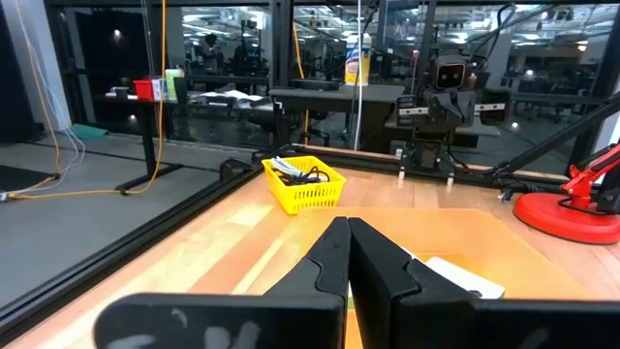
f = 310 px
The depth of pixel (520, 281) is 34.3 cm.
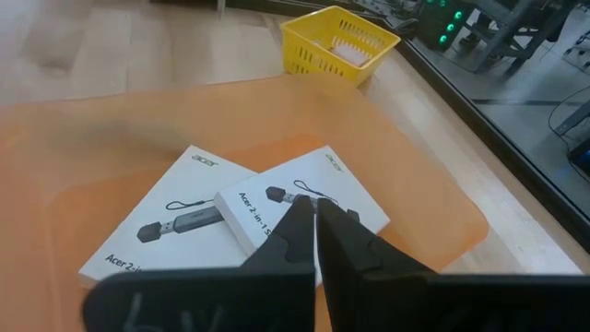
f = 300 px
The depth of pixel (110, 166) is 23.0 cm.
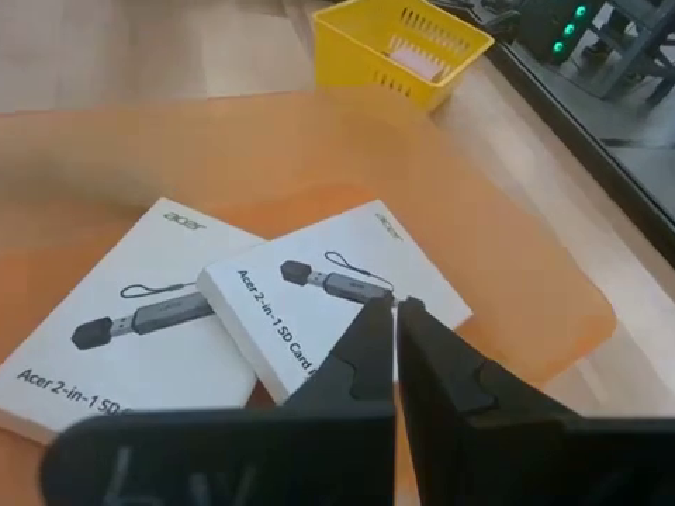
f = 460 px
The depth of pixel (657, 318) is 31.3 cm.
